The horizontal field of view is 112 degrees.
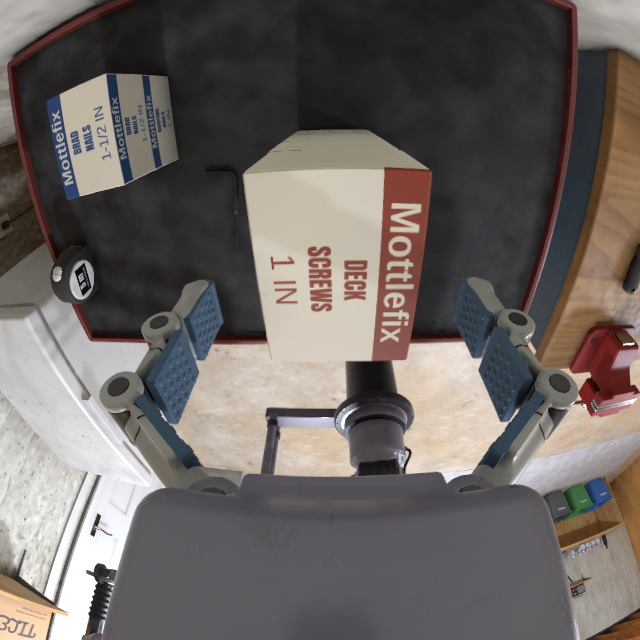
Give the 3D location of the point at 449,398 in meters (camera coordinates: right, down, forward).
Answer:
(0.843, 0.511, 1.974)

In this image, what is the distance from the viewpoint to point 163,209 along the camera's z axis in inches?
13.20

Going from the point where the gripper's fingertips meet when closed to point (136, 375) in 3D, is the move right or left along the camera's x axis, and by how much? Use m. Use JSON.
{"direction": "left", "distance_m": 0.064}

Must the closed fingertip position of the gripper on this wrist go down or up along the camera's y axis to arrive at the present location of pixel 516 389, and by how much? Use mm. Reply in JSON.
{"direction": "down", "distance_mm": 31}

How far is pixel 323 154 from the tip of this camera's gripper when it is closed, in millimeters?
66

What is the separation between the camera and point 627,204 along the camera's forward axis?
13.97 inches

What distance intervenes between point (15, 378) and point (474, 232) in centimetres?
131.3

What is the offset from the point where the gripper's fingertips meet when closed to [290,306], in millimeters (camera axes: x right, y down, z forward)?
(-21, 3, 5)

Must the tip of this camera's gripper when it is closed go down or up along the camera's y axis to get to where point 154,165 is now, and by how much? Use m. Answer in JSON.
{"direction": "up", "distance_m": 0.135}

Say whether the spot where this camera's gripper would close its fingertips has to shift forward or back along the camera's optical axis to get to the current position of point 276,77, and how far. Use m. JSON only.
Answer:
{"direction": "forward", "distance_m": 0.112}

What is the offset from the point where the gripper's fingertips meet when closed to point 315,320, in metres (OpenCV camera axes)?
(-0.010, 0.009, 0.010)

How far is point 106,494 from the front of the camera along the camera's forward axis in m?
1.490

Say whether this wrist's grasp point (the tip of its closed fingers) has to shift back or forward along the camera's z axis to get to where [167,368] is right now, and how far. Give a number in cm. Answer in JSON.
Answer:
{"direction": "back", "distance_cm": 4.4}

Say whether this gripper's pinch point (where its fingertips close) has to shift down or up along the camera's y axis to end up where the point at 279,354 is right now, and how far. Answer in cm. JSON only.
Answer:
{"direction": "down", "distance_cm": 2.7}

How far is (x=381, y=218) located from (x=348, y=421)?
560mm

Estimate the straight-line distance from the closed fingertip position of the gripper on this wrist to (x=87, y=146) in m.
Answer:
0.239

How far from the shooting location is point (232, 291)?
40.2 centimetres

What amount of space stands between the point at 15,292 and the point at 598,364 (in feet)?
5.147

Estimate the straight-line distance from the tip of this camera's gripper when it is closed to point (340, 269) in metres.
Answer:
0.013

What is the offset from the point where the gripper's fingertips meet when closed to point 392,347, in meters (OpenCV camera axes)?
(0.028, 0.023, 0.018)
